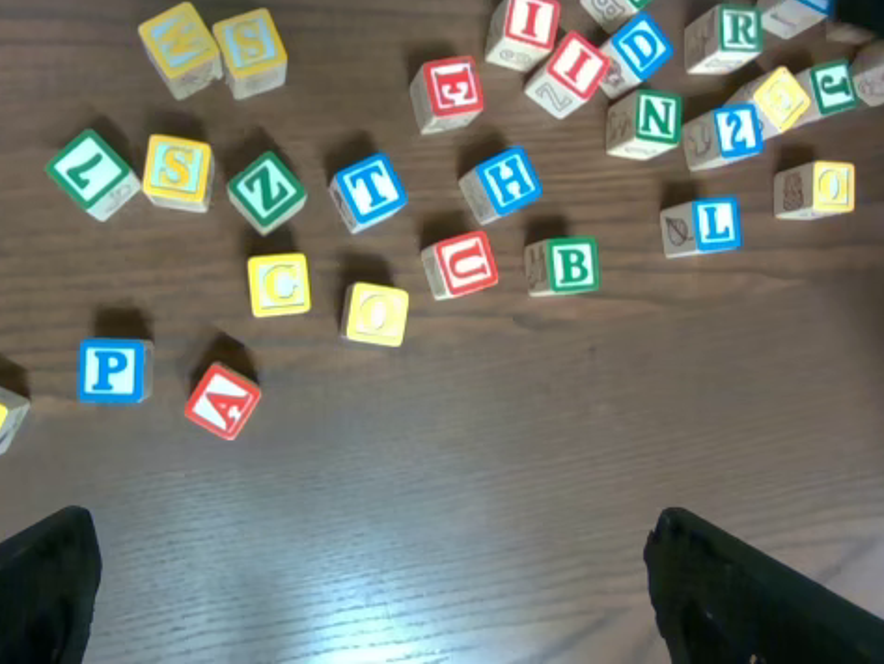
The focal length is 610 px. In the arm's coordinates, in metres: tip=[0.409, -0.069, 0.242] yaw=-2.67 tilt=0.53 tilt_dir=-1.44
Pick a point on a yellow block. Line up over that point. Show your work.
Yellow block: pixel (278, 273)
Going straight down, the gripper lands at: (281, 406)
Gap right in the image ≈ -0.004 m
Gap up in the image ≈ 0.071 m
Image right, in the arm's axes = (cos(yaw), sin(yaw)) = (cos(-2.67), sin(-2.67)) = (-0.891, -0.454)
Image up, in the arm's axes = (-sin(yaw), cos(yaw)) = (0.454, -0.891)
Move = gap right × image right + gap up × image up = -0.004 × (-0.891, -0.454) + 0.071 × (0.454, -0.891) = (0.036, -0.061) m
New position = tip + move = (0.409, -0.069) + (0.036, -0.061) = (0.445, -0.130) m
Length of the move = √(0.036² + (-0.061)²) = 0.071 m
Lined up to begin with (within 0.02 m)? 0.071 ≥ 0.02, so no
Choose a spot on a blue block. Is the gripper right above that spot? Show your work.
Blue block: pixel (112, 359)
Going straight down, the gripper lands at: (281, 406)
Gap right in the image ≈ -0.084 m
Gap up in the image ≈ 0.026 m
Image right, in the arm's axes = (cos(yaw), sin(yaw)) = (cos(-2.67), sin(-2.67)) = (-0.891, -0.454)
Image up, in the arm's axes = (-sin(yaw), cos(yaw)) = (0.454, -0.891)
Move = gap right × image right + gap up × image up = -0.084 × (-0.891, -0.454) + 0.026 × (0.454, -0.891) = (0.087, 0.015) m
New position = tip + move = (0.409, -0.069) + (0.087, 0.015) = (0.496, -0.054) m
Length of the move = √(0.087² + 0.015²) = 0.088 m
Lined up (within 0.02 m)? 0.088 ≥ 0.02, so no
